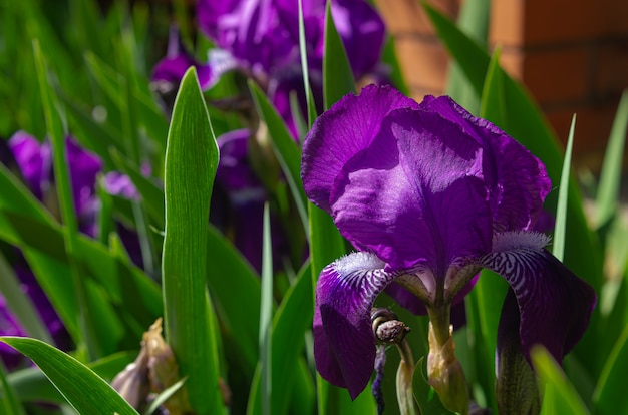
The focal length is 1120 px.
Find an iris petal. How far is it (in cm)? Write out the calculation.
Location: (414, 195)
Endpoints: (382, 123), (448, 266)
Size in the image = sqrt((448 - 382)^2 + (266 - 123)^2) = 157 px
Real size ≈ 6.1 cm
Distance from the camera = focal length * real size / size in the image = 1120 * 6.1 / 157 = 43.5 cm
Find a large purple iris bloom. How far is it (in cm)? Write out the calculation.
Location: (428, 225)
Endpoints: (311, 131), (576, 339)
Size in the image = sqrt((576 - 311)^2 + (339 - 131)^2) = 337 px
Real size ≈ 13.2 cm
Distance from the camera = focal length * real size / size in the image = 1120 * 13.2 / 337 = 43.9 cm
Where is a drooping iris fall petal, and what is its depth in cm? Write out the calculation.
Location: (347, 320)
Endpoints: (340, 386), (354, 253)
Size in the image = sqrt((354 - 340)^2 + (386 - 253)^2) = 134 px
Real size ≈ 5.2 cm
Distance from the camera = focal length * real size / size in the image = 1120 * 5.2 / 134 = 43.5 cm
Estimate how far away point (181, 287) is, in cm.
49.9
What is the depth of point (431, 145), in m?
0.43
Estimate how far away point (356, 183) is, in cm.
44.0
